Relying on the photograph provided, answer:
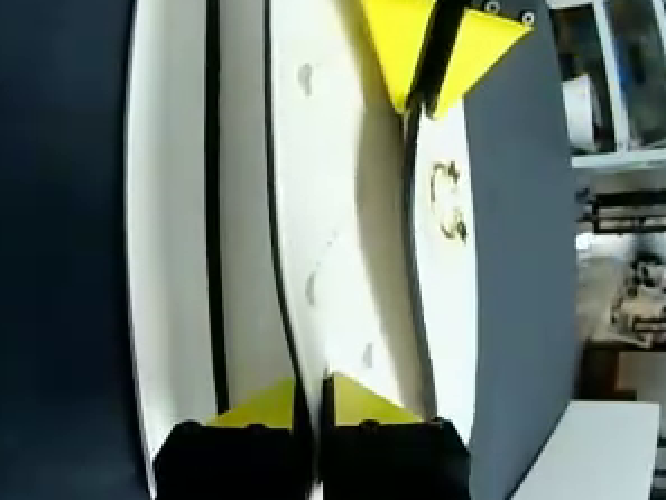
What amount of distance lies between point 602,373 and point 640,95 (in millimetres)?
2251

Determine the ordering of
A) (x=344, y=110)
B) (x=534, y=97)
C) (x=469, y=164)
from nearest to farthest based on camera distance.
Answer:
(x=344, y=110), (x=469, y=164), (x=534, y=97)

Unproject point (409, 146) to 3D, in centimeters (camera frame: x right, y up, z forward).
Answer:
(2.4, 3.1, 14.2)

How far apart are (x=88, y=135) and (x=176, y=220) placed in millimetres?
37

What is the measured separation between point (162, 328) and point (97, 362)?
0.074ft

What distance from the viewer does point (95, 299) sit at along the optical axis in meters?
0.120

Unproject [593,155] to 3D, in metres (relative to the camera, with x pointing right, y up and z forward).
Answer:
(1.351, 0.451, 2.160)

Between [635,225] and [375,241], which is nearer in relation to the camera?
[375,241]

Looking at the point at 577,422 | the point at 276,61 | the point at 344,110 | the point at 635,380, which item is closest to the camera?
the point at 276,61

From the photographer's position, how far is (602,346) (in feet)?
10.732

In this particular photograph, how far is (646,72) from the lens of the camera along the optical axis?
6.659ft

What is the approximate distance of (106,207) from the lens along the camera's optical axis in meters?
0.122

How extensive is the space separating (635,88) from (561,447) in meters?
2.359

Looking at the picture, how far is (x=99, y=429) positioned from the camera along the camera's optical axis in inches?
4.69

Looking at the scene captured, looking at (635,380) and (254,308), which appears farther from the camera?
(635,380)

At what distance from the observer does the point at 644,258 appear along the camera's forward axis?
303.1 cm

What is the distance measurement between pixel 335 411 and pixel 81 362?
0.073 m

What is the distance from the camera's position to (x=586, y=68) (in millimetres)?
2357

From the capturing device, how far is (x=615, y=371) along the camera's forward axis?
321.6 cm

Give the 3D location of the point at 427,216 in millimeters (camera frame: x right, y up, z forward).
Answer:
(30, 10, 150)

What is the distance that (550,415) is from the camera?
0.531 metres

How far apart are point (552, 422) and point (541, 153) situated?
13.62 inches

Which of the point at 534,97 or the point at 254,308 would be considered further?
the point at 534,97
